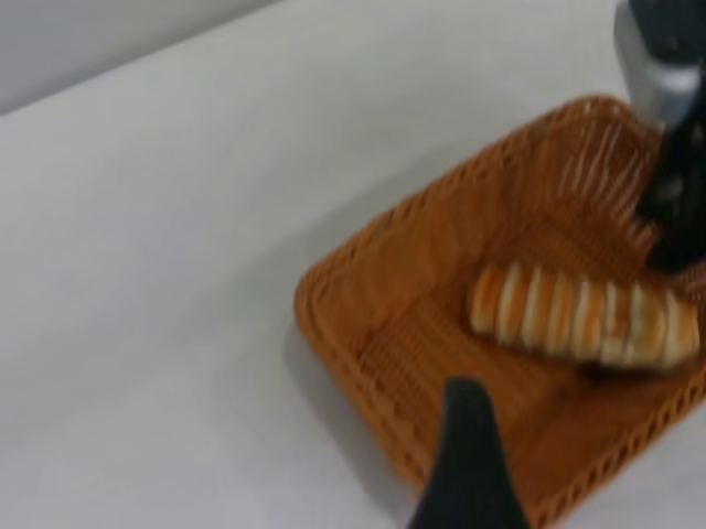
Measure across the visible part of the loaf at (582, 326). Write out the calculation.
Real size ≈ 5.4 cm
Endpoints: (576, 360), (591, 280)
Size in the image = √((591 - 576)² + (360 - 280)²) = 81 px
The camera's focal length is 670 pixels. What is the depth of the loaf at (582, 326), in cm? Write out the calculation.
Distance from the camera = focal length × real size / size in the image = 670 × 5.4 / 81 = 44.7 cm
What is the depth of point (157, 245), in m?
0.514
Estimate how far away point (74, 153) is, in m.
0.544
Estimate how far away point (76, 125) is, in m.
0.556
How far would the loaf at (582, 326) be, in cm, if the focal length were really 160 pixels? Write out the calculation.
Distance from the camera = focal length × real size / size in the image = 160 × 5.4 / 81 = 10.7 cm
